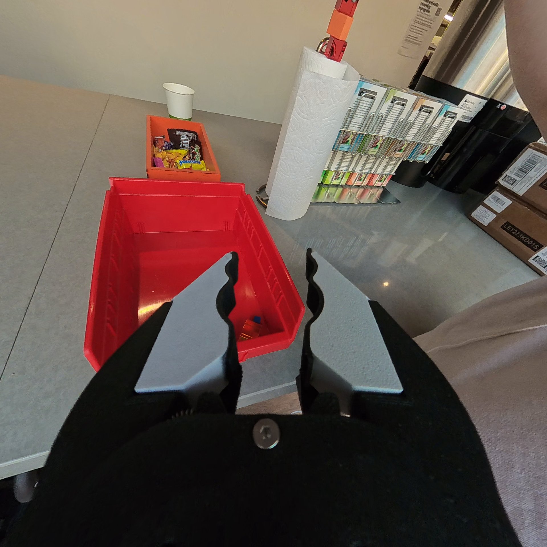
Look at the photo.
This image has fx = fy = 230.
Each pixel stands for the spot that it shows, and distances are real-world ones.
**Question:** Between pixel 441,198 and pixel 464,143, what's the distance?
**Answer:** 8.5 inches.

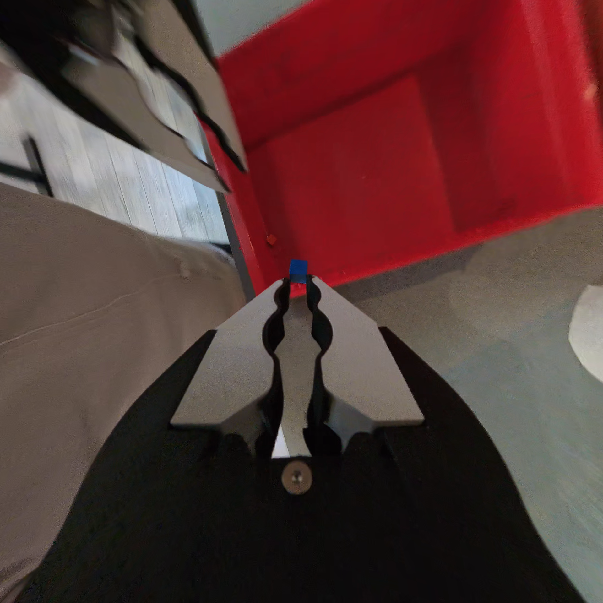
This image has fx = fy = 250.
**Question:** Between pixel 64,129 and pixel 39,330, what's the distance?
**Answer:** 89.1 inches.

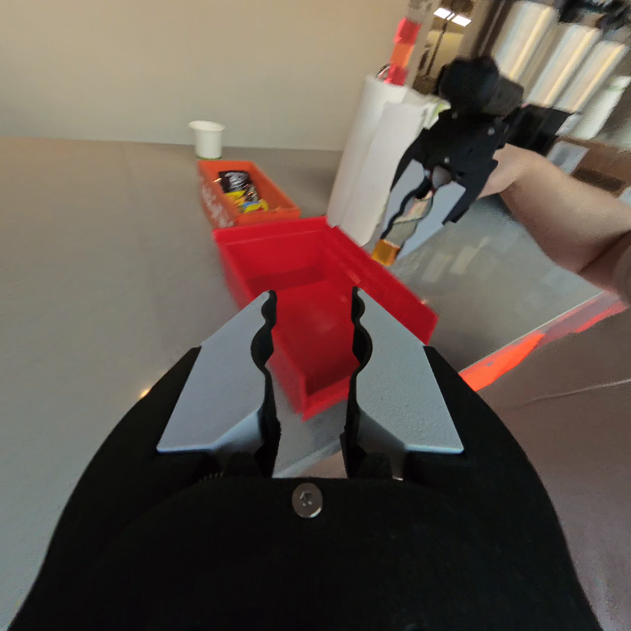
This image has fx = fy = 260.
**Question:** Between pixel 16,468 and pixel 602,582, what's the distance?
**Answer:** 18.4 inches.

